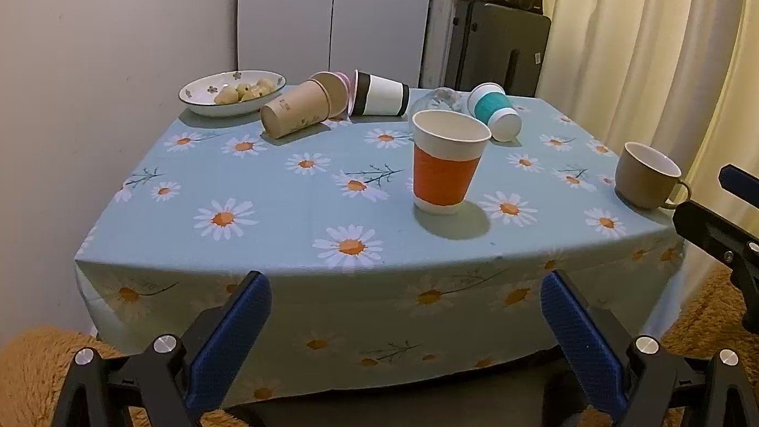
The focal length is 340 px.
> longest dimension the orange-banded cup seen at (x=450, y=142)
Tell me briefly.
Approximately 4.2 in.
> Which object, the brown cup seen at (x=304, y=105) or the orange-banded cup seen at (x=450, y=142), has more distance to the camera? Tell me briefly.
That would be the brown cup.
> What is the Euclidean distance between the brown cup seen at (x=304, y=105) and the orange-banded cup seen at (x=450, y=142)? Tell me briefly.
They're about 9.9 in apart.
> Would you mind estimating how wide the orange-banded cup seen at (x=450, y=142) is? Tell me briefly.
2.5 in wide.
